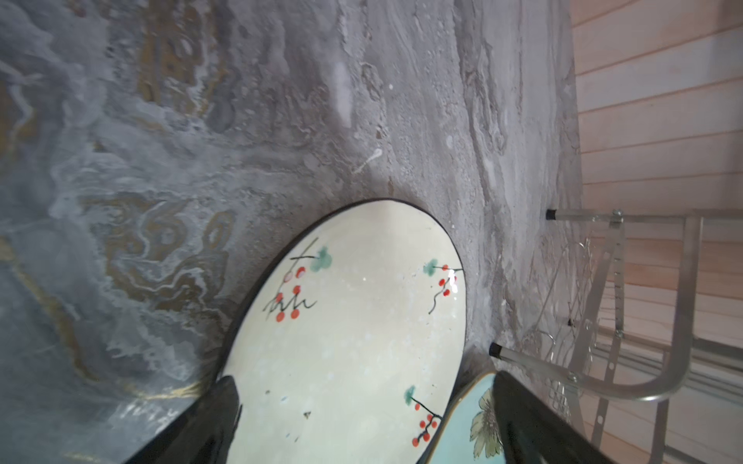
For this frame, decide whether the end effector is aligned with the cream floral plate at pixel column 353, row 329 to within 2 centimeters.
no
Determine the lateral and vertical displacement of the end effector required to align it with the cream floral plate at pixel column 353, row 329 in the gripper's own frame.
Move 0.8 centimeters to the left and 3.6 centimeters down.
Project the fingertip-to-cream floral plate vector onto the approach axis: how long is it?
Still 6.1 centimeters.
